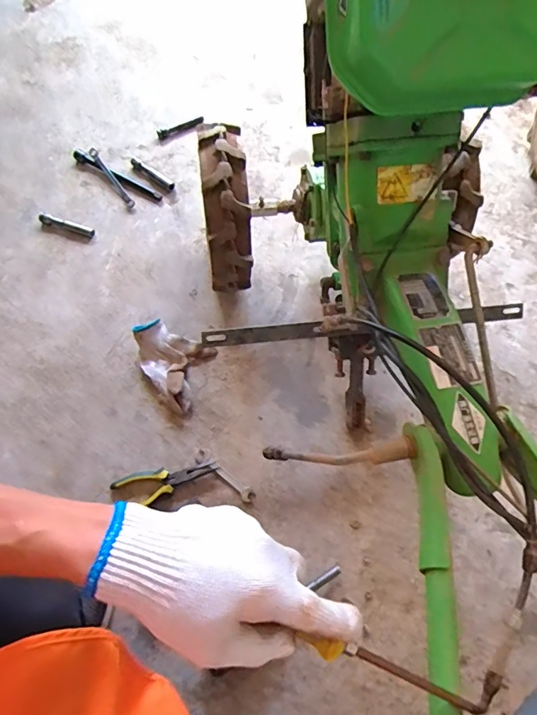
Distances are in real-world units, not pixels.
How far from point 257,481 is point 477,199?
0.634 meters

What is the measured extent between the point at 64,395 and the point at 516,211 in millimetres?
1135

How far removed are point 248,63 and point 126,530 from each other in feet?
4.646

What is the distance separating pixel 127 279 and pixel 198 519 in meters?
0.820

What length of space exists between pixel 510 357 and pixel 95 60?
1.346m

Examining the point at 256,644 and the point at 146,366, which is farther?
the point at 146,366

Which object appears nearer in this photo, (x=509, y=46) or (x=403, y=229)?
(x=509, y=46)

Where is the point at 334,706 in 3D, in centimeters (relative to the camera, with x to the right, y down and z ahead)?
(10.2, 54.1, 72.3)

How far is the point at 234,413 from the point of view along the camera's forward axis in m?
0.922

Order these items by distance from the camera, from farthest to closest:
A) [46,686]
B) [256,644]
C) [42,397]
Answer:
[42,397] > [46,686] > [256,644]

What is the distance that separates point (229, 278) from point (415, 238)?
0.354 metres

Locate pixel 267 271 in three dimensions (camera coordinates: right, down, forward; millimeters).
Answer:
(-2, -194, 1051)

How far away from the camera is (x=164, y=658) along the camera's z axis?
733 mm

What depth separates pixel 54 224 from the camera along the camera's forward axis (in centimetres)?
106.8

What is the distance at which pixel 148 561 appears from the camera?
0.296 m

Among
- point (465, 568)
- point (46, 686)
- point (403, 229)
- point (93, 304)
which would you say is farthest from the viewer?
point (93, 304)

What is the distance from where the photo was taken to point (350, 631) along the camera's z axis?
33.0 centimetres

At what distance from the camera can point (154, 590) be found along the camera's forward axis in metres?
0.291

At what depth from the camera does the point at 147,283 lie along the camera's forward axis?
1067mm

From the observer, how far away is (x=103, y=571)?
289 mm

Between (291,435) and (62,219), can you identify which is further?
(62,219)

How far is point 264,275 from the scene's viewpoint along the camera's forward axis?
1043 millimetres

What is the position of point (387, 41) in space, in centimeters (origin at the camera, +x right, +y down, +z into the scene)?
(9.4, -25.0, 36.8)
